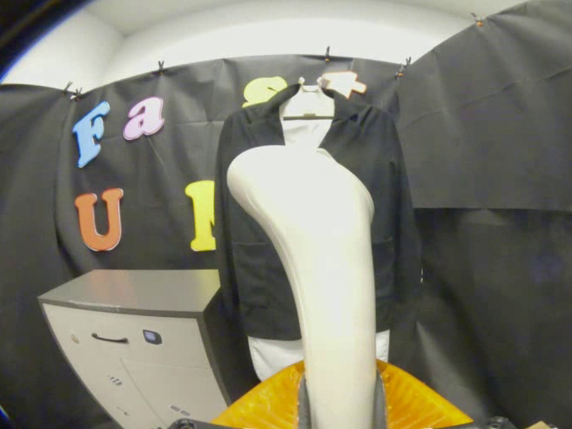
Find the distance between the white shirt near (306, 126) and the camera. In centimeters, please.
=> 57.4 cm
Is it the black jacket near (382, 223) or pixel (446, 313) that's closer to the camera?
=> the black jacket near (382, 223)
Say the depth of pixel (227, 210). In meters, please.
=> 0.589 m
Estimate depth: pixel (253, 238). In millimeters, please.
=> 539 mm
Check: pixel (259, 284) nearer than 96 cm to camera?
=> yep
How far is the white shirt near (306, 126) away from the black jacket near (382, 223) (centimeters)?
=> 29.3 cm
